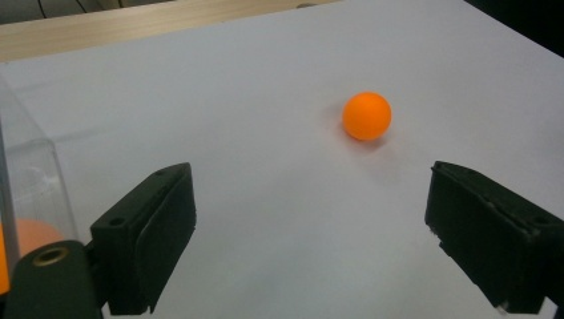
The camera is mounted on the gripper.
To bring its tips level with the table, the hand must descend nine centimetres.
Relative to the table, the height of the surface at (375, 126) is two centimetres.
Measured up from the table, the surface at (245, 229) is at zero centimetres.
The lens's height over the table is eighteen centimetres.
